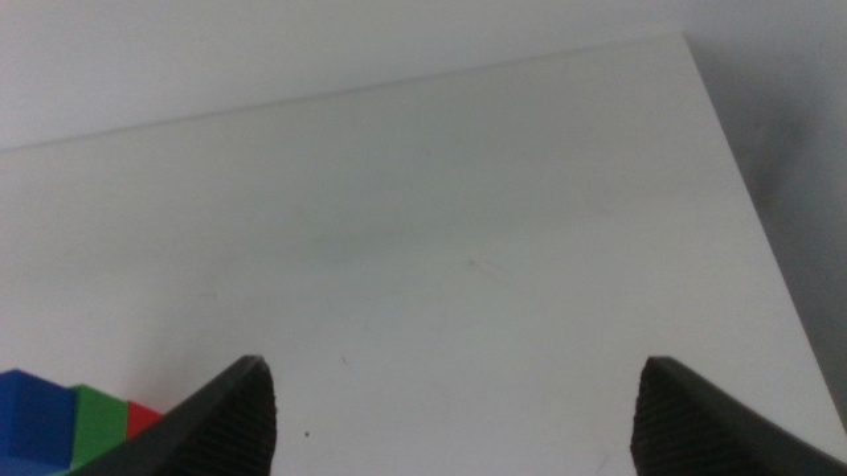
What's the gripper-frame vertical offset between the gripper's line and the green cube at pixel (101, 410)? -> Down by 17.3 cm.
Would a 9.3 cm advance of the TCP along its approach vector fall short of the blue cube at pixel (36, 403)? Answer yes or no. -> Yes.
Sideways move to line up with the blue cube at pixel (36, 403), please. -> Left by 23.7 cm.
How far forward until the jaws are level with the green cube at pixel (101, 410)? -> Roughly 23.3 cm.
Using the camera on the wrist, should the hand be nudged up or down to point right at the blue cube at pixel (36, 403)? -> Down.
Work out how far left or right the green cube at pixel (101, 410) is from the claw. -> Left by 22.0 cm.
